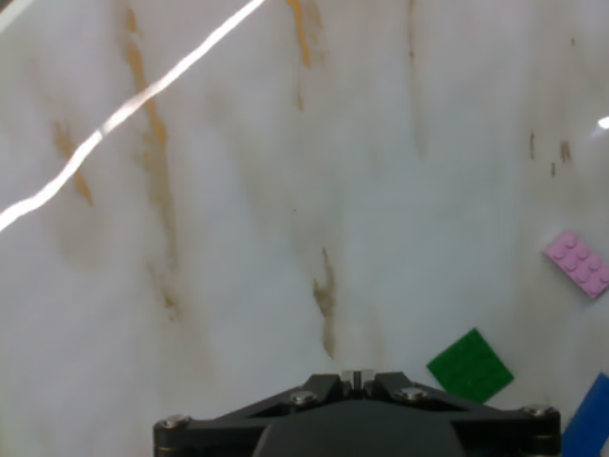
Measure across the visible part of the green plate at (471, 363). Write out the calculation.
Physical size ≈ 3.2 cm
Opposite edges: (450, 346), (489, 397)
Size in the image = √((489 − 450)² + (397 − 346)²) = 64 px
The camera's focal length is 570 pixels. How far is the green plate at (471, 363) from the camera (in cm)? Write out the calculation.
Depth = focal length × physical size ÷ size in the image = 570 × 3.2 ÷ 64 = 28.5 cm
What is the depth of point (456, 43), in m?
0.292
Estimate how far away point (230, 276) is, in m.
0.300
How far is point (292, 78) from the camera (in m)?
0.296
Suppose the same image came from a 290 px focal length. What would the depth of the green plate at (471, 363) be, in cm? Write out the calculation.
Depth = focal length × physical size ÷ size in the image = 290 × 3.2 ÷ 64 = 14.5 cm
